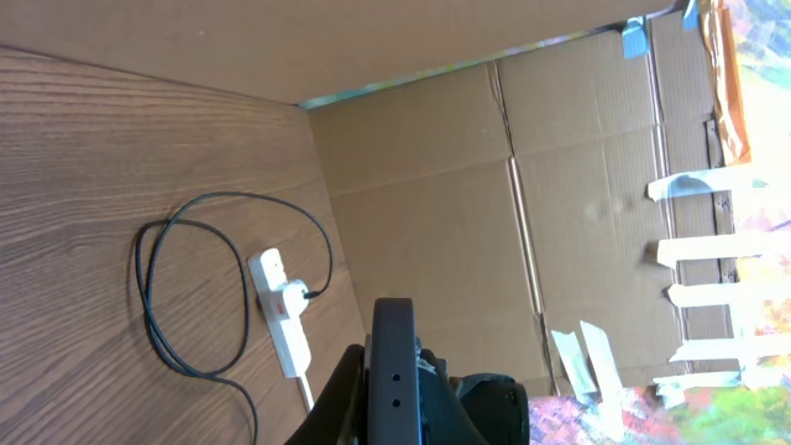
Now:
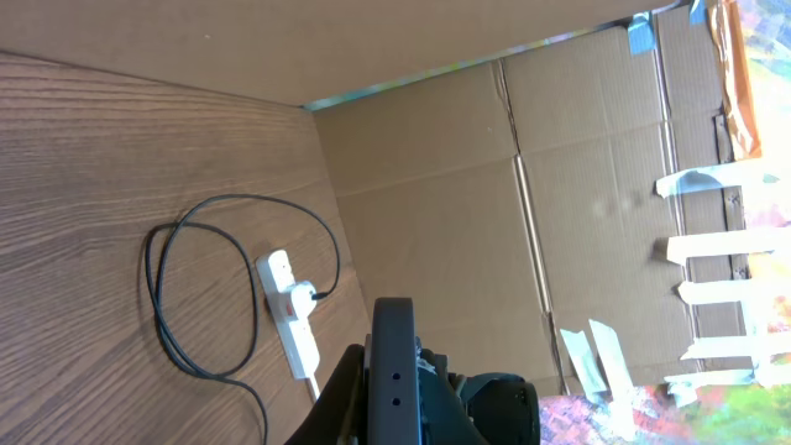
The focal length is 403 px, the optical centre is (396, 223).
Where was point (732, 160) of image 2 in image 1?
[722, 164]
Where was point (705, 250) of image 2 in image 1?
[694, 253]
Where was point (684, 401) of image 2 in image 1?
[672, 402]
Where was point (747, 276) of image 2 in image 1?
[735, 279]
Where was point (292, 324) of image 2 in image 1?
[283, 323]
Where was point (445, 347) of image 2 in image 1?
[439, 348]
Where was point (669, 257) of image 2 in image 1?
[659, 260]
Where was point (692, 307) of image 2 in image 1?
[681, 309]
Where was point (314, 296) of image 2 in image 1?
[306, 294]
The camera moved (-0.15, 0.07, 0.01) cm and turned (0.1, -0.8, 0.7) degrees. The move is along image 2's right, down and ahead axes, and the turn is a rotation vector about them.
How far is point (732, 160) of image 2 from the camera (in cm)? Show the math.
Match in image 1: (722, 164)
Lens distortion: small
With the camera's turn undone = (722, 164) rotated by (-0.1, 0.8, -0.7) degrees = (731, 160)
Disparity in x = 731 - 732 = -1 px, too small to triangulate
Estimated depth: about 81.8 cm
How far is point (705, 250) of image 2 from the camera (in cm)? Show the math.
Match in image 1: (694, 253)
Lens distortion: small
With the camera's turn undone = (694, 253) rotated by (-0.1, 0.8, -0.7) degrees = (703, 250)
Disparity in x = 703 - 705 = -2 px, too small to triangulate
Estimated depth: about 85.6 cm
